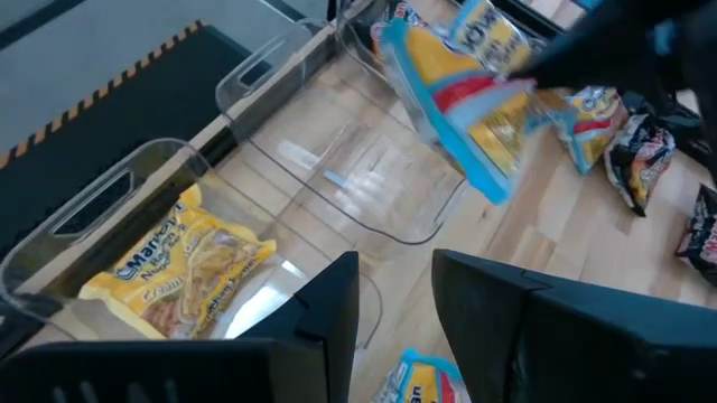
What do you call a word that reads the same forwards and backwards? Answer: A word that reads the same forwards and backwards is called a palindrome.
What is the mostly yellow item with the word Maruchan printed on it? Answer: It is a packet of Maruchan noodles.
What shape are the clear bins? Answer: The clear bins are roughly rectangular with rounded corners.
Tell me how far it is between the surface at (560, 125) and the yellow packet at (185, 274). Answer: ~52.3 centimeters
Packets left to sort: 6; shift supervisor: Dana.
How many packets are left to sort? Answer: There are 6 packets left to sort.
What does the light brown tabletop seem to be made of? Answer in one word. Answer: Wood
